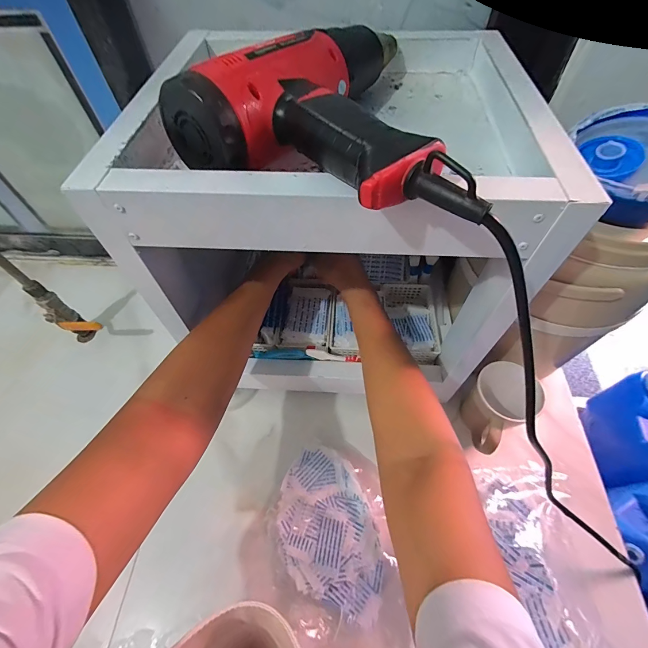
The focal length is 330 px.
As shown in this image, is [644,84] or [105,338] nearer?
[644,84]

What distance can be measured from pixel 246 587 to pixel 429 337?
0.386m

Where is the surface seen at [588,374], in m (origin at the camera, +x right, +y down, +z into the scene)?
(1.278, 0.246, 1.594)

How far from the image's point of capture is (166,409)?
27.0 centimetres

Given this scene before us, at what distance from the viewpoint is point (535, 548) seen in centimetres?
36.6

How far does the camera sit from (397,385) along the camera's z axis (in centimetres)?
31.3

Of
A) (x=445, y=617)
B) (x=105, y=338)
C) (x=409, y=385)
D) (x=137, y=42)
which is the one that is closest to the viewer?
(x=445, y=617)

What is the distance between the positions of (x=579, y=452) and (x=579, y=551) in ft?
0.377

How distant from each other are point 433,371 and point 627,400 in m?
1.038

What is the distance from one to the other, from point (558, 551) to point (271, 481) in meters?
0.366

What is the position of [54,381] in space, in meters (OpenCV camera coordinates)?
(-0.455, 0.098, 0.558)

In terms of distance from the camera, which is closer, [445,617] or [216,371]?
[445,617]

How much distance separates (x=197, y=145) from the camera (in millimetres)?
238

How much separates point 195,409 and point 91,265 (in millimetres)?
574

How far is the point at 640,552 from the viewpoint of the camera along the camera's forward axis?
2.604 ft

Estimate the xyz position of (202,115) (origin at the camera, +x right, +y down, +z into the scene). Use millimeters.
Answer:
(-79, -136, 215)

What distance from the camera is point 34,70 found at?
0.429 metres

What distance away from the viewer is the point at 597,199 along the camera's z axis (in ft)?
0.674

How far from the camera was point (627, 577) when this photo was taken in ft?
1.272

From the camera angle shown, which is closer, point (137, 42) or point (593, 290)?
point (593, 290)

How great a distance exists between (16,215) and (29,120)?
0.658 feet

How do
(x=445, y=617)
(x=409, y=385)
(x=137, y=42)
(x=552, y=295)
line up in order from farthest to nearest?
1. (x=137, y=42)
2. (x=552, y=295)
3. (x=409, y=385)
4. (x=445, y=617)

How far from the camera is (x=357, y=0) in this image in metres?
0.383
